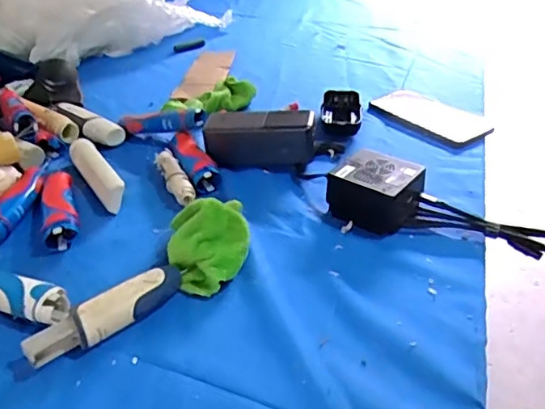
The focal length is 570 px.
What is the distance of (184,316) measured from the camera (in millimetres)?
467

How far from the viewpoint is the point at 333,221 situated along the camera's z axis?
58.1 cm

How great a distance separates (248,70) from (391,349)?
595 millimetres

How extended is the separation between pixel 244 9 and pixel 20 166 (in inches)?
28.87

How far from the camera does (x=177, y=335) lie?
0.451m

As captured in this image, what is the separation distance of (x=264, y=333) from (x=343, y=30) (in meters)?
0.803

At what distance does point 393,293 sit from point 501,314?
0.956 metres

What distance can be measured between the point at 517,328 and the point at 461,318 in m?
0.923

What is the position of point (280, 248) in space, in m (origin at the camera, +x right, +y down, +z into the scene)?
(0.008, 0.042, 0.535)

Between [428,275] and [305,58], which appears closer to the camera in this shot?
[428,275]

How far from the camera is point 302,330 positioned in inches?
17.78

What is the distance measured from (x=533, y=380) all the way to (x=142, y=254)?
943 millimetres

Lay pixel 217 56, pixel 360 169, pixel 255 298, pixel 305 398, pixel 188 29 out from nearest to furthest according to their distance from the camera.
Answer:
1. pixel 305 398
2. pixel 255 298
3. pixel 360 169
4. pixel 217 56
5. pixel 188 29

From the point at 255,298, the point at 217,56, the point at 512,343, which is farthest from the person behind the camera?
the point at 512,343

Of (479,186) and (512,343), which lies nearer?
(479,186)

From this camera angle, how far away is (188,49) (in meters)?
1.026

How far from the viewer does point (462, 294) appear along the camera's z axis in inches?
19.07

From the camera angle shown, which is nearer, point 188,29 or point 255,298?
point 255,298

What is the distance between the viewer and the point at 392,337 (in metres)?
0.446

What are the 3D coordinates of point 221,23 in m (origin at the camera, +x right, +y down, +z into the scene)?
(-0.101, -0.357, 1.114)

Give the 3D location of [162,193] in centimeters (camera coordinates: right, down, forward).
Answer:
(-12.3, -1.2, 62.9)

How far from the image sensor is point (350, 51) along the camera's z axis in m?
1.009

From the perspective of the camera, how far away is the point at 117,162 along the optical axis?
2.247 ft
